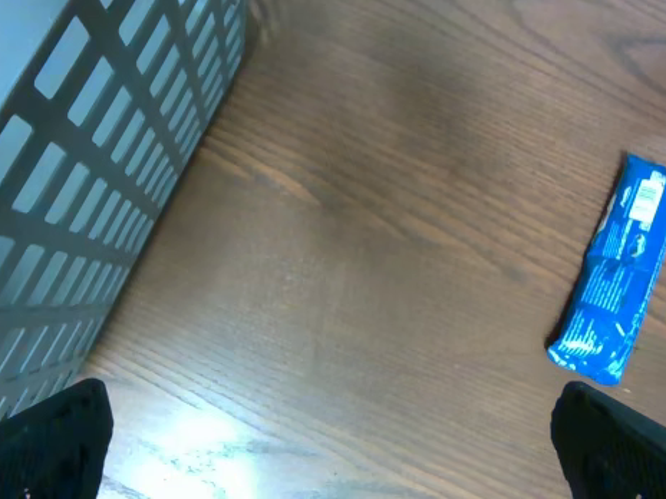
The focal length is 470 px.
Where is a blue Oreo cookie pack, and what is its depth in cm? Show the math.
Pixel: (623, 260)
Edges: (580, 373), (663, 167)
Size in the image = √((663 − 580)² + (373 − 167)²) = 222 px
True size ≈ 18.5 cm
Distance = focal length × true size ÷ size in the image = 470 × 18.5 ÷ 222 = 39.2 cm
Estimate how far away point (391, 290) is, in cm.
37.9
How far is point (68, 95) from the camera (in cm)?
15.4
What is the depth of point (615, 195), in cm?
39.3
